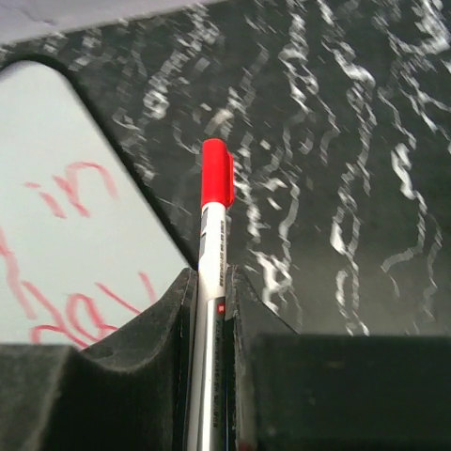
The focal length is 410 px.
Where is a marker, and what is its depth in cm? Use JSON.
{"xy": [207, 395], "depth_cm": 10.7}
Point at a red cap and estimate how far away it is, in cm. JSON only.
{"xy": [217, 192], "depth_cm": 17.1}
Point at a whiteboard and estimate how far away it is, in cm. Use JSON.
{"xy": [5, 246], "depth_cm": 21.7}
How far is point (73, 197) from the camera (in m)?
0.216
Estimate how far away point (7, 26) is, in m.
0.613
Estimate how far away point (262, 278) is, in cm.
32.1
